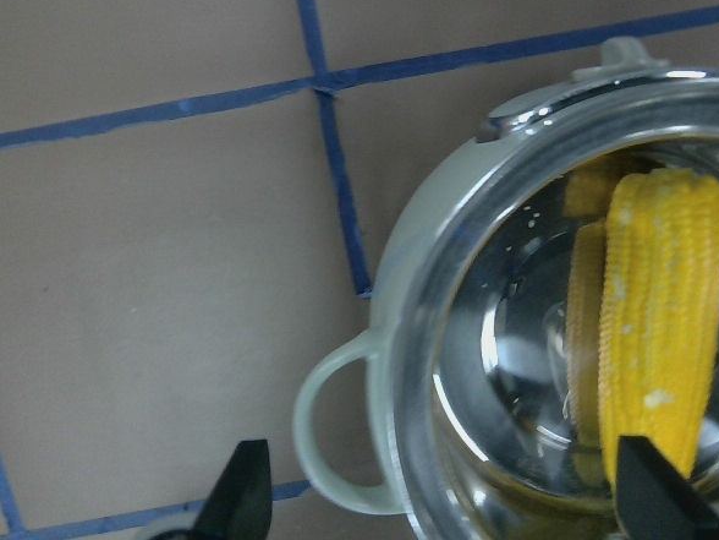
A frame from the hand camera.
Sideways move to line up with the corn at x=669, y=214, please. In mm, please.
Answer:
right by 114 millimeters
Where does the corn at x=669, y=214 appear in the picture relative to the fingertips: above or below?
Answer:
above
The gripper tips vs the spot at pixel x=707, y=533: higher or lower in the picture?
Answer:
higher
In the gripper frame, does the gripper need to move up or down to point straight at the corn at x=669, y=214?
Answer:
up
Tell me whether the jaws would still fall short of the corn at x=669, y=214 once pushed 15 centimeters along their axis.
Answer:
no
